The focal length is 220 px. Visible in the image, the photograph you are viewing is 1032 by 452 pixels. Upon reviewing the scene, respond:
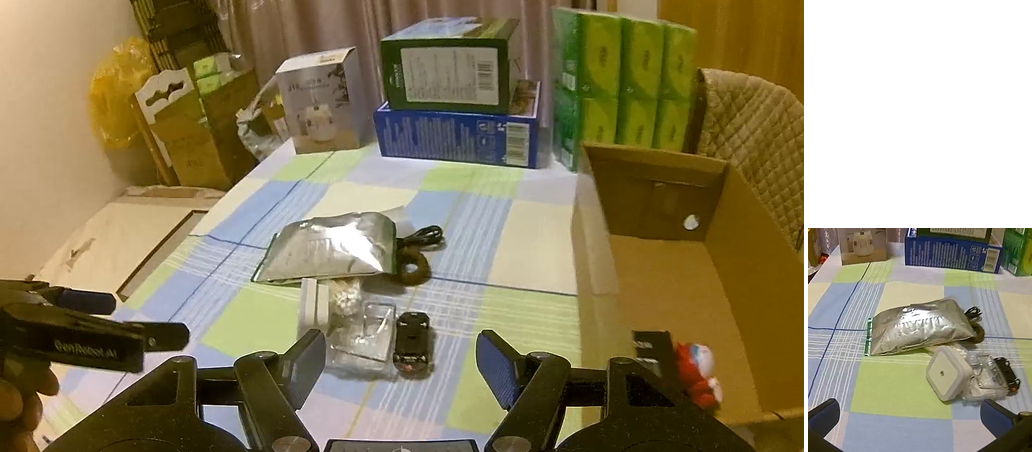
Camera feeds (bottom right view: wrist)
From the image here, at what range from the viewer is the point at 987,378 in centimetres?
32.1

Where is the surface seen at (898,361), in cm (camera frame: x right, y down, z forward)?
(-3.6, 3.6, 36.7)

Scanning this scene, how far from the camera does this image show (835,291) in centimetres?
49.7

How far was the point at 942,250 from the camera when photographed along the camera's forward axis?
0.57 metres

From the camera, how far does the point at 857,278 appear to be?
0.54 metres

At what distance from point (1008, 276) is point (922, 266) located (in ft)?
0.86

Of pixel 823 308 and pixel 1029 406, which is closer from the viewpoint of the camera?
pixel 1029 406

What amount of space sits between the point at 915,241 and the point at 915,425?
0.47m

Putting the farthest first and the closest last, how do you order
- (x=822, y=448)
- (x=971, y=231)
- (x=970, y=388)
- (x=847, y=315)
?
(x=971, y=231) > (x=847, y=315) > (x=970, y=388) > (x=822, y=448)

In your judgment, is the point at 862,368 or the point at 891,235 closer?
the point at 862,368

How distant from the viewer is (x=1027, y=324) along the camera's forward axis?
46.3 cm

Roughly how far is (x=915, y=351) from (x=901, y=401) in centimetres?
10.1

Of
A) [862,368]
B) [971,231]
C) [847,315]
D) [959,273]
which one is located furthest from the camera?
[959,273]

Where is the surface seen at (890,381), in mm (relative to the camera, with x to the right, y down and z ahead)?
(-46, 65, 337)

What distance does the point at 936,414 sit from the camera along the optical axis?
0.30 metres

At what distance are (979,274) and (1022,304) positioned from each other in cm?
15.9

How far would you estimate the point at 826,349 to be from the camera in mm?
374

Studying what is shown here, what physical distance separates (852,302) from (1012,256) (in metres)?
0.49

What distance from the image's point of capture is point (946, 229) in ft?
1.72

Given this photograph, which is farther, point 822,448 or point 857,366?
point 857,366

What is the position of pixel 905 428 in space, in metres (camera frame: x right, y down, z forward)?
(-0.020, 0.121, 0.282)

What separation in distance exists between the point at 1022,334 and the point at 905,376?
272 millimetres

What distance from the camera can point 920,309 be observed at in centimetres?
38.1
